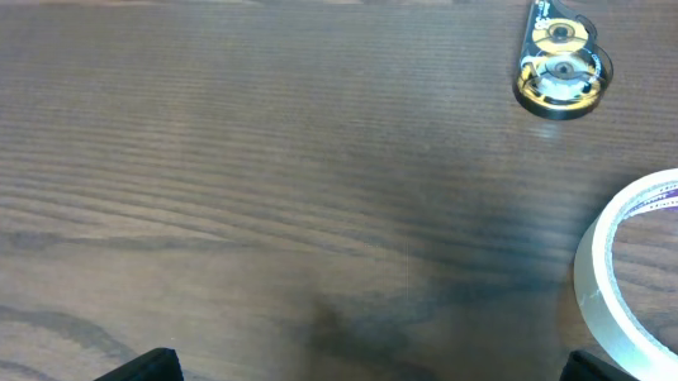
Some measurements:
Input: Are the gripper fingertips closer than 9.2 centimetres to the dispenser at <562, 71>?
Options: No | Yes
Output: No
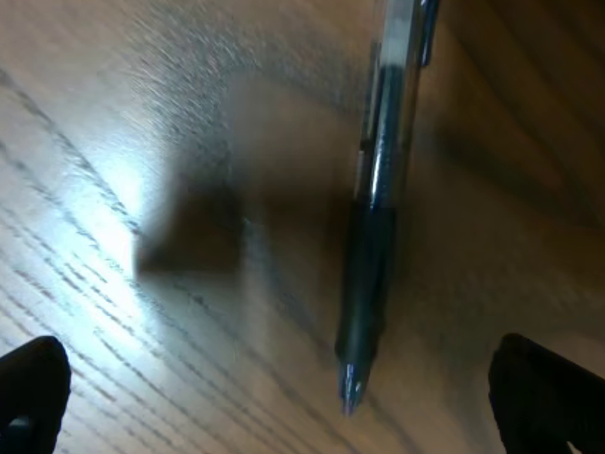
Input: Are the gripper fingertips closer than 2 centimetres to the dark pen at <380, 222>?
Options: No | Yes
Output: No
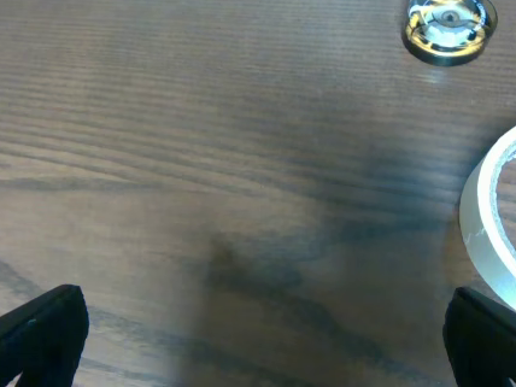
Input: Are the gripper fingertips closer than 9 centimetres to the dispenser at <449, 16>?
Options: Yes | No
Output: No
